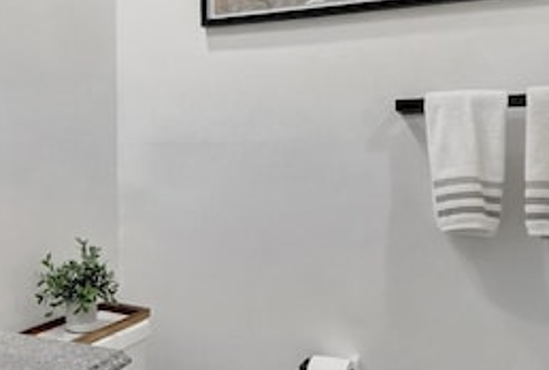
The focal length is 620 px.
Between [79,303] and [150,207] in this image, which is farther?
[150,207]

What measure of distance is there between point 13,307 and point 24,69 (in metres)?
0.64

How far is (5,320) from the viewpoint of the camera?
153 centimetres

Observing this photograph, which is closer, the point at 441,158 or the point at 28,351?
the point at 28,351

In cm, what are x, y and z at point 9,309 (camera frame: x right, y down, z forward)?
(-70, 33, 155)

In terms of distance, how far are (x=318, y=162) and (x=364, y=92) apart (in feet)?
0.76

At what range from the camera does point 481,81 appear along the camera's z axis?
168 centimetres

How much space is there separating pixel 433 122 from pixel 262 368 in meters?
0.87

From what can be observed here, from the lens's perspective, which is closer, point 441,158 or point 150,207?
point 441,158

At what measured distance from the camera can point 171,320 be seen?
1.98 meters

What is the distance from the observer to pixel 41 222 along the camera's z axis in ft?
5.47

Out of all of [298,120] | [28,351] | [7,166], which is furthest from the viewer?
[298,120]

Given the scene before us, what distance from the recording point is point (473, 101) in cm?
160

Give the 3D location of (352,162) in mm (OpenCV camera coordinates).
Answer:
(204, -63, 1787)

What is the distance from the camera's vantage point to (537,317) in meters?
1.66

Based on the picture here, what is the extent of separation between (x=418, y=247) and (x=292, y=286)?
1.21ft

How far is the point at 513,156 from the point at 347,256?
492mm

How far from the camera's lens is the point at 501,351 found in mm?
1692

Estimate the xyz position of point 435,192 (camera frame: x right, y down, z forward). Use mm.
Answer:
(384, 18, 1624)

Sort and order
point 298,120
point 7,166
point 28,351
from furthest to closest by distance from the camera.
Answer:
point 298,120
point 7,166
point 28,351

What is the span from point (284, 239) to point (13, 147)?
81 centimetres

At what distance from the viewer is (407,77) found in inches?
68.2

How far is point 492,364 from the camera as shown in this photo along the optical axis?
1.70 m
